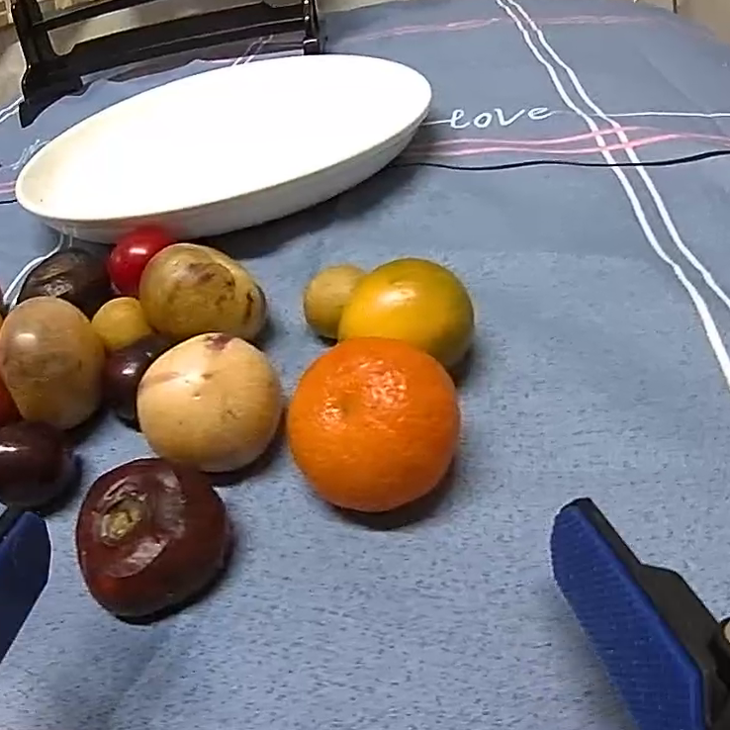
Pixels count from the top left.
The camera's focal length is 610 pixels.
Would it be correct to say the large orange at (372,413) sits farther from the lens than the dark brown fruit at (70,275)? no
Subtracting the camera distance of the large orange at (372,413) from that of the dark brown fruit at (70,275), is the result negative or positive? positive
Which way, left or right, should the dark brown fruit at (70,275) be pushed, as seen from the camera, to bring it to the middle of the picture? right
Reading across the image the way English is read, which one comes later, the large orange at (372,413) or the dark brown fruit at (70,275)? the large orange
In pixel coordinates where y counts downward from the top row, which of the dark reddish-brown fruit at (152,534) or the dark brown fruit at (70,275) has the larger y value? the dark reddish-brown fruit
